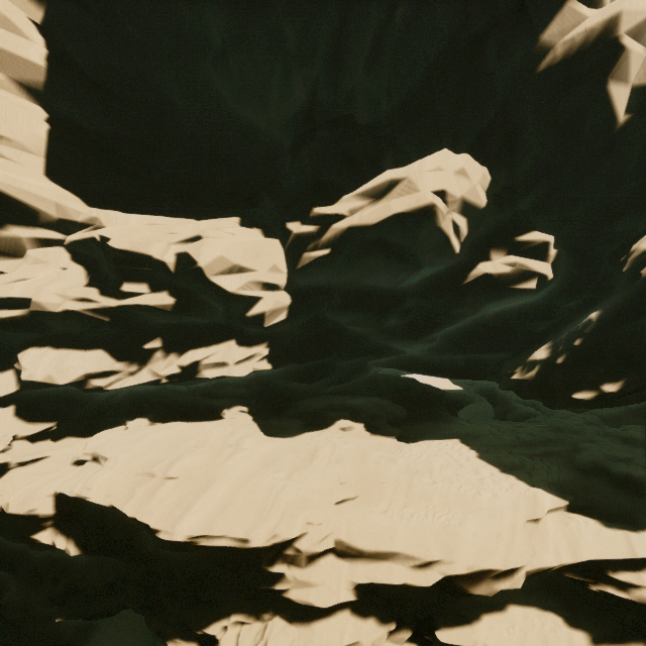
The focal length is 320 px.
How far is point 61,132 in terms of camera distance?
1247 centimetres

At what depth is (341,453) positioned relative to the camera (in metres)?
11.8

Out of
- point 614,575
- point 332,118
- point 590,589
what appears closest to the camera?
point 614,575

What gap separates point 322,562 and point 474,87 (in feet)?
52.4

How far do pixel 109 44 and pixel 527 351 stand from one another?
2197 cm

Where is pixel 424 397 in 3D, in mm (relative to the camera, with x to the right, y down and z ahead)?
(5874, 4296, 18703)

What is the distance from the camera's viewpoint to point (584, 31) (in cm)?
977

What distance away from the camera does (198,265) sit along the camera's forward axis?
11.0m

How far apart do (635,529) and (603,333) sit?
565 cm

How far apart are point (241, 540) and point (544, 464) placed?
1065cm

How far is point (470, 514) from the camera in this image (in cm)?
931

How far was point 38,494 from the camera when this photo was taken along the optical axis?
10.2 metres

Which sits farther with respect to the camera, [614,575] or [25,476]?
[25,476]

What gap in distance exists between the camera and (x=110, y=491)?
974 centimetres

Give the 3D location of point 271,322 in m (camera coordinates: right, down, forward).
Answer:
(-2.08, -0.02, 12.94)

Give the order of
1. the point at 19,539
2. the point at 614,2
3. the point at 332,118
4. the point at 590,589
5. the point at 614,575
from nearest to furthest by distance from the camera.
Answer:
the point at 614,575 < the point at 590,589 < the point at 614,2 < the point at 19,539 < the point at 332,118

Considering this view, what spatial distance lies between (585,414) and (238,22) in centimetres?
2425

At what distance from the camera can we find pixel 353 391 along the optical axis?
18969 mm

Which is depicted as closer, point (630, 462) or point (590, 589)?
point (590, 589)

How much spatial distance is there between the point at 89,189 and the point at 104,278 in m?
4.52

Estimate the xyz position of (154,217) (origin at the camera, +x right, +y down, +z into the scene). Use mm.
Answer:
(-6528, -4097, 12547)

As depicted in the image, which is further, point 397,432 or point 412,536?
point 397,432

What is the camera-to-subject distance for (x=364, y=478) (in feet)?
35.7
